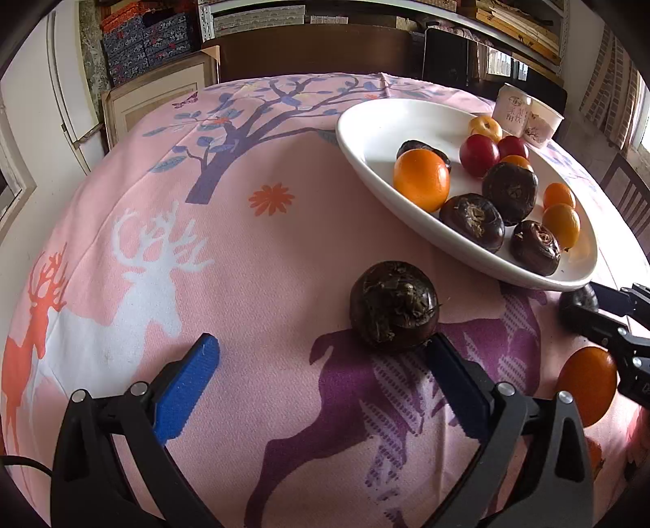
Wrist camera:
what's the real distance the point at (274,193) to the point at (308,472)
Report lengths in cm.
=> Approx. 17.1 cm
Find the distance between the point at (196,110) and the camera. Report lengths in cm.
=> Approx. 31.5 cm
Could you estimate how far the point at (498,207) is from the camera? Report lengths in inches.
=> Approx. 5.2 in
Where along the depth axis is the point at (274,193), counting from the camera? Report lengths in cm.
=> Approx. 17.4 cm
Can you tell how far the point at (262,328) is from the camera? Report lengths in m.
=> Approx. 0.117 m
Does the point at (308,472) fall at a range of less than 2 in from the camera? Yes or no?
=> No
